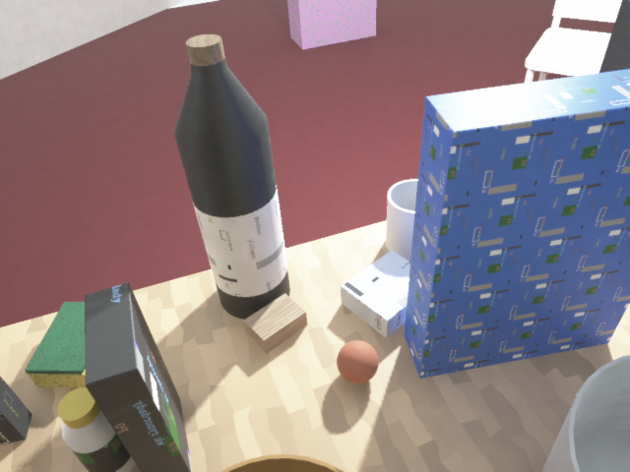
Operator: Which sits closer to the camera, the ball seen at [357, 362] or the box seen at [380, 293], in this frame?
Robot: Closer: the ball
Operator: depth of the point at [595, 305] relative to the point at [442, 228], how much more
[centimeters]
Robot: Something like 10.0 centimeters.
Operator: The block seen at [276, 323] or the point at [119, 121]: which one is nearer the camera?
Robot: Should be the block seen at [276, 323].
